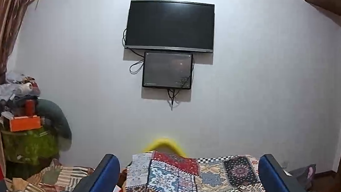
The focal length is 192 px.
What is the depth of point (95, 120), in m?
1.554
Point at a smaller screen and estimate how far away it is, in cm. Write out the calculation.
Location: (167, 70)
Edge pixels: (144, 68), (192, 71)
Span in the image = sqrt((192 - 144)**2 + (71 - 68)**2) = 48 px
Real span ~ 38.7 cm
Depth = focal length * real span / span in the image = 192 * 38.7 / 48 = 154.8 cm
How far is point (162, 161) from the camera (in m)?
0.859
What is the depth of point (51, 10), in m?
1.415
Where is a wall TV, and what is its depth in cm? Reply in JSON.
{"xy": [170, 26], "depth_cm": 147.8}
